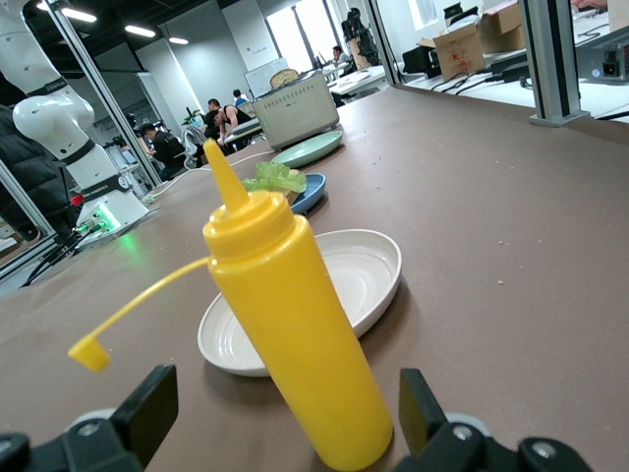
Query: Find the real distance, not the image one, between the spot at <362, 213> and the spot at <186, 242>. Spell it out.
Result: Three hundred seventy-seven millimetres.
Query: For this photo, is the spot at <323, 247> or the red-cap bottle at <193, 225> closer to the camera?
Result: Red-cap bottle not found.
